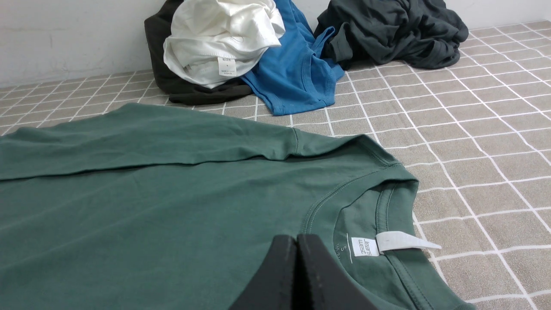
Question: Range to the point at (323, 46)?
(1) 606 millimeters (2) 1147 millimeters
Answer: (1) 606 millimeters

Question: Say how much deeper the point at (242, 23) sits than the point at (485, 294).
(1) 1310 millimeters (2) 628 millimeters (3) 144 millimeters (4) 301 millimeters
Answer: (4) 301 millimeters

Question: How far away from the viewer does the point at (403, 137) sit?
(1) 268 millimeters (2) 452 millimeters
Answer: (2) 452 millimeters

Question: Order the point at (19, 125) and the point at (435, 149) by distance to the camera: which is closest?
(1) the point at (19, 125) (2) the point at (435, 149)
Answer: (2) the point at (435, 149)

